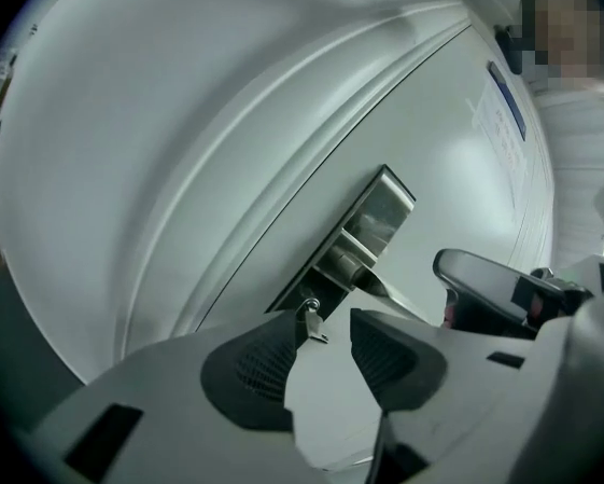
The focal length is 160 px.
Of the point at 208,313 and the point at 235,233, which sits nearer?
the point at 235,233

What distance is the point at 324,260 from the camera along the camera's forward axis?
0.18 meters

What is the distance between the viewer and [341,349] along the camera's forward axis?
8.91 inches

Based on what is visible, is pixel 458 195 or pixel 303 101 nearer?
pixel 303 101

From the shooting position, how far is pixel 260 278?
18.9cm

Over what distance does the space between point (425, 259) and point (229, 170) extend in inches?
11.33

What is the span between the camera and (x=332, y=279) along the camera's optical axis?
0.18 m

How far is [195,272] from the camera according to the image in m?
0.17

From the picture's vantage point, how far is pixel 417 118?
164 mm

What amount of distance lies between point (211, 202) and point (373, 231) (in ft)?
0.58

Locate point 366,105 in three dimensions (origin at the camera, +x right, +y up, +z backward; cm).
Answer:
(7.7, 17.1, -15.4)

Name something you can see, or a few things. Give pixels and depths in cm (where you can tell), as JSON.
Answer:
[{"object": "key", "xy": [313, 321]}, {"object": "steel lock plate", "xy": [369, 229], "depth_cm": 17.9}]

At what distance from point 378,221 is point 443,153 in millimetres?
171

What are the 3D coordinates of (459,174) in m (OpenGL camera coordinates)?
(0.264, 0.113, -0.189)

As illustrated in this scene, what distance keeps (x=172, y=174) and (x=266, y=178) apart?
9.4 centimetres

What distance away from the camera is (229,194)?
152 mm

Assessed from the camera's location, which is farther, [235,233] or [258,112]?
[235,233]

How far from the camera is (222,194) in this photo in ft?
0.49
